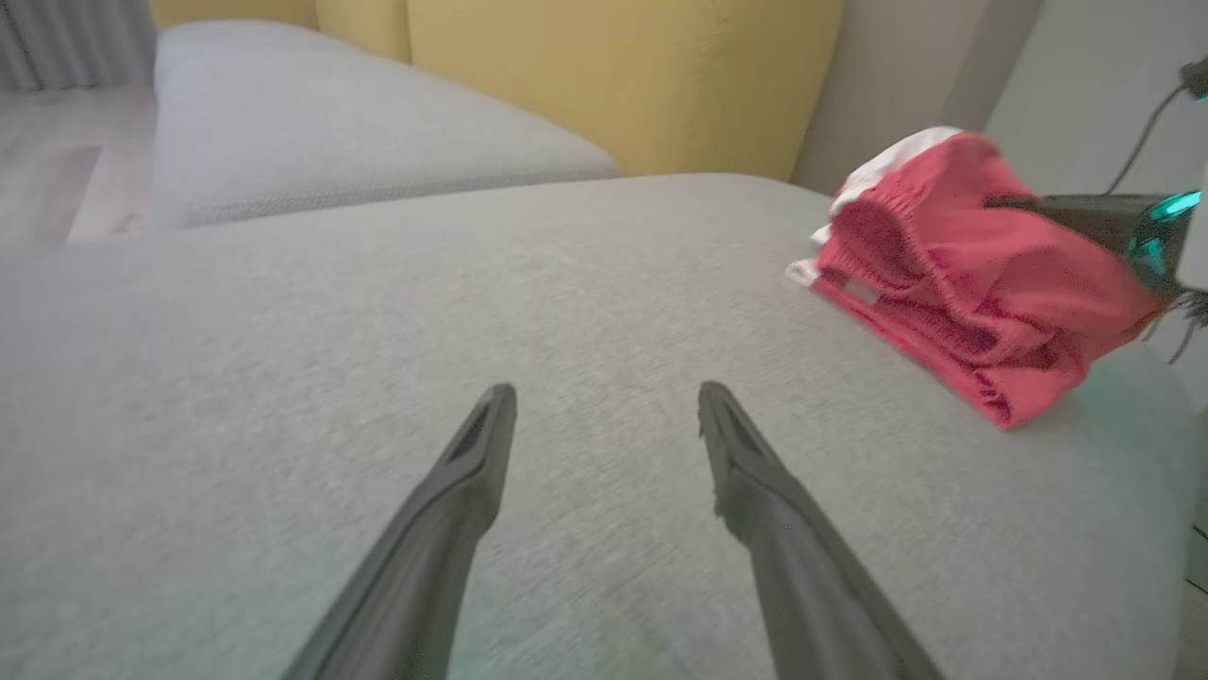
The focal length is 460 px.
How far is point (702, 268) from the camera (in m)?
0.278
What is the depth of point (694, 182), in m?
0.470
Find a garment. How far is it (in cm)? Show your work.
Position in the image: (963, 273)
Edges: (918, 362), (1026, 211)
Size in pixels = sqrt((1026 - 918)**2 + (362 - 211)**2) = 186 px
Real size ~ 9.5 cm
Depth = focal length * real size / size in pixels = 460 * 9.5 / 186 = 23.5 cm
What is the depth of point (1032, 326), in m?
0.222
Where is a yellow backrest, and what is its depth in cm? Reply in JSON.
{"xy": [622, 75], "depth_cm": 68.1}
